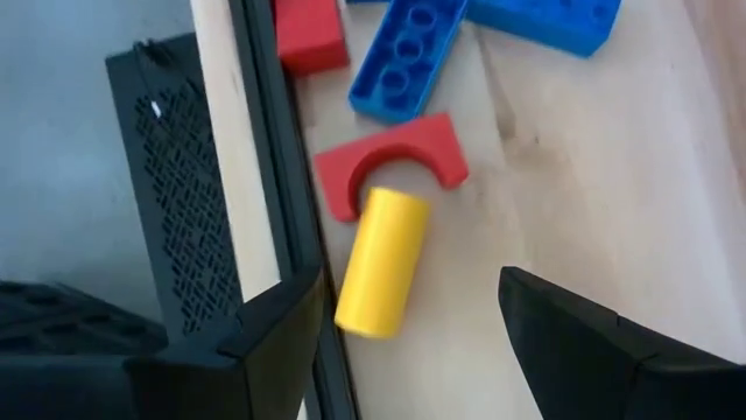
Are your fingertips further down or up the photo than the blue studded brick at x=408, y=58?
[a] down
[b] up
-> [a]
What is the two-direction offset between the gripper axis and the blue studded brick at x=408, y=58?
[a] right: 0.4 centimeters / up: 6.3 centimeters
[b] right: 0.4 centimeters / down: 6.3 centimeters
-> [a]
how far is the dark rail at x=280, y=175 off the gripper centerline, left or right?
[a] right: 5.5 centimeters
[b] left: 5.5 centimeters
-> [b]
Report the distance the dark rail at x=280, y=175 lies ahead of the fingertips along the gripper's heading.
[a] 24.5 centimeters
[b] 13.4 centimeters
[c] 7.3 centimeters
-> [c]
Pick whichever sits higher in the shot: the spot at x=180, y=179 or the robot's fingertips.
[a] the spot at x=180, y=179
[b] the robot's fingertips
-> [a]
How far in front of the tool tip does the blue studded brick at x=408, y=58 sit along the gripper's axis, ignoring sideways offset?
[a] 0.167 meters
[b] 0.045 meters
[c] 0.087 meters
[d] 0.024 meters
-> [c]
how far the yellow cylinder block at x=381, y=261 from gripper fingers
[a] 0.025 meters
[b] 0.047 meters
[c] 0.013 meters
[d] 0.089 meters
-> [b]
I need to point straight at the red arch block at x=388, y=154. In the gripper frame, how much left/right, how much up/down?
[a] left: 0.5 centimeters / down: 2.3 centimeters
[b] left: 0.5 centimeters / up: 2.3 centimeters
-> [b]
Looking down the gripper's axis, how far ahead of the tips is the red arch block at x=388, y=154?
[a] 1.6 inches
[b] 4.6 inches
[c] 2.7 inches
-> [c]
